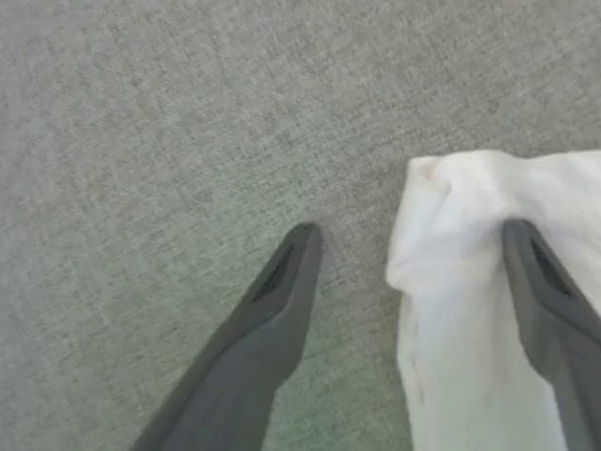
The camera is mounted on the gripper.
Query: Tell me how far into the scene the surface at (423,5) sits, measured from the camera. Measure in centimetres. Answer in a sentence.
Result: From the lens, the surface at (423,5) is about 10.1 cm away.
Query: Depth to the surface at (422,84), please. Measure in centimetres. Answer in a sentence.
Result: From the lens, the surface at (422,84) is about 10.3 cm away.
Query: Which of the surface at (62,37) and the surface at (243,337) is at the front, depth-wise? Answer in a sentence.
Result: Of the surface at (62,37) and the surface at (243,337), the camera is closer to the surface at (243,337).
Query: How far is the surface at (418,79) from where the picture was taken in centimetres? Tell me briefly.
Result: The surface at (418,79) sits 10.3 cm from the camera.
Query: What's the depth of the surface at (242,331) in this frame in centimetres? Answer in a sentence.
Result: From where the picture was taken, the surface at (242,331) is about 8.1 cm away.
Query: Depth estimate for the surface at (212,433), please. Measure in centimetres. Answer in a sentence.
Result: As far as I can tell, the surface at (212,433) is 6.7 cm from the camera.
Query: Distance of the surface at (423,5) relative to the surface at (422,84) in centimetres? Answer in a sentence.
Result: The 3D distance between the surface at (422,84) and the surface at (423,5) comes to 1.8 cm.
